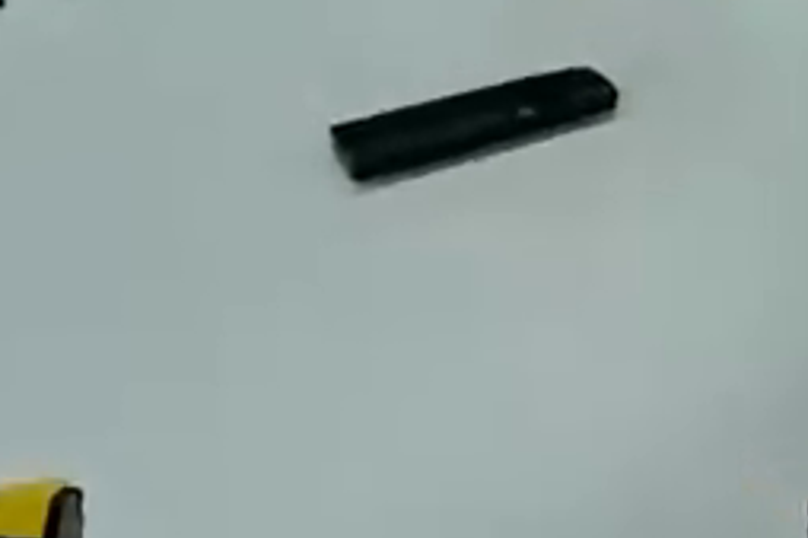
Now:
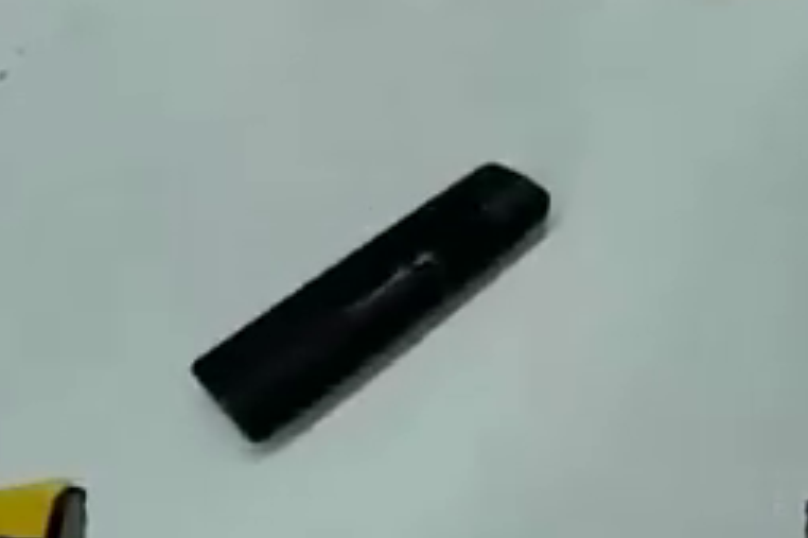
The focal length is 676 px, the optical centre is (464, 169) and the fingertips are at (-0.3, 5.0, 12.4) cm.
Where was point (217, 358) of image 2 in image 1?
[351, 127]
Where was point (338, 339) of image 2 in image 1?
[442, 139]
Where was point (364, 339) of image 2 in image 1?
[461, 143]
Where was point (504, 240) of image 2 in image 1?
[581, 113]
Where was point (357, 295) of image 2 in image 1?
[463, 117]
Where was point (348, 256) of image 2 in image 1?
[466, 92]
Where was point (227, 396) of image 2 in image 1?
[349, 150]
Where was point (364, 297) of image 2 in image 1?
[468, 120]
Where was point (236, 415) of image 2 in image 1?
[350, 165]
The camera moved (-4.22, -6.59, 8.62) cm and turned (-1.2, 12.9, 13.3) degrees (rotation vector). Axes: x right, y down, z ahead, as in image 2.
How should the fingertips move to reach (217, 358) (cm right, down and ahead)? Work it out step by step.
Match in image 1: (351, 127)
Lens distortion: large, but it mostly cancels out here
Without the rotation = (351, 127) rotated by (1.2, -12.9, -13.3) degrees = (178, 157)
Shift in y = 157 - 358 = -201 px
Pixels from centre = 157 - 169 = -12 px
Depth = (focal length * move down - pixels from centre * move ahead) / shift = (676 * (-6.59) - (-12) * 8.62) / (-201) = (-4454.84 - (-103.44)) / (-201) = -4351.4 / (-201) = 21.6 cm
Right of the camera: about -8.5 cm
Down from the camera: about 6.5 cm
From the fingertips = (right, down, depth) - fingertips = (-8.5, 6.5, 21.6) - (-0.3, 5.0, 12.4) = (-8.2, 1.5, 9.2) cm
If I closed now, would that point be between the fingertips? no
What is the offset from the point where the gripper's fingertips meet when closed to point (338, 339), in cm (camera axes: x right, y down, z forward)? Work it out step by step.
Match in image 1: (442, 139)
Lens distortion: small
Without the rotation = (442, 139) rotated by (1.2, -12.9, -13.3) degrees = (279, 148)
Shift in y = 148 - 339 = -191 px
Pixels from centre = 148 - 169 = -21 px
Depth = (focal length * move down - pixels from centre * move ahead) / shift = (676 * (-6.59) - (-21) * 8.62) / (-191) = (-4454.84 - (-181.02)) / (-191) = -4273.82 / (-191) = 22.4 cm
Right of the camera: about -4.3 cm
Down from the camera: about 5.8 cm
From the fingertips = (right, down, depth) - fingertips = (-4.3, 5.8, 22.4) - (-0.3, 5.0, 12.4) = (-4.0, 0.8, 10.0) cm
If I closed now, would that point be between the fingertips? no
